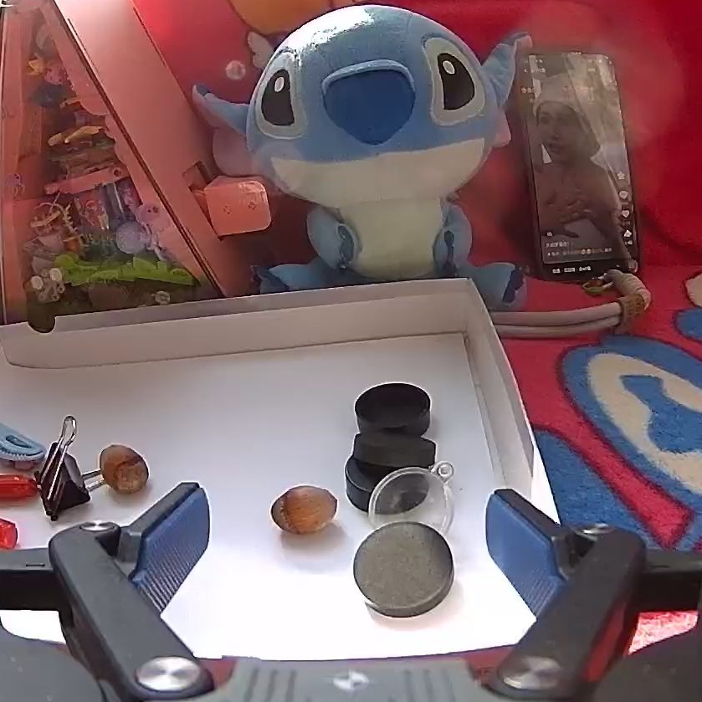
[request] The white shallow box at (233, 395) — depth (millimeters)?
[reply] ~316 mm
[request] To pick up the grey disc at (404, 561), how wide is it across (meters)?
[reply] ~0.032 m
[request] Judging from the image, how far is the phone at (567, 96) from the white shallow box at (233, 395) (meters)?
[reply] ~0.297 m
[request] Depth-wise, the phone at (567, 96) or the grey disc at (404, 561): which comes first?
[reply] the grey disc
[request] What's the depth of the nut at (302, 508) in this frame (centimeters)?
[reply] ~22.2 cm
